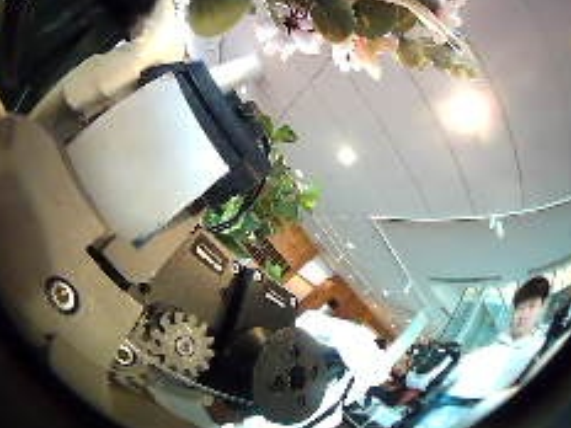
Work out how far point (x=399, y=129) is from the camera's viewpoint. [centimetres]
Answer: 157.8 cm
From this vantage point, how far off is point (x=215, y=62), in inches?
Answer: 160.3 in
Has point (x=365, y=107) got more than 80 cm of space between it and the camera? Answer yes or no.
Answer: Yes
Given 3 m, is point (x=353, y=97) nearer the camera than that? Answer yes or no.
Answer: Yes
